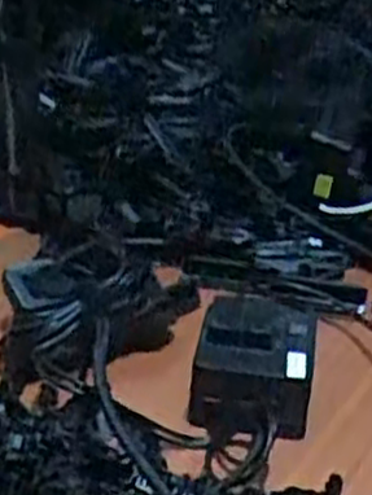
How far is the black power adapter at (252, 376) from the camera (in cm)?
58.4
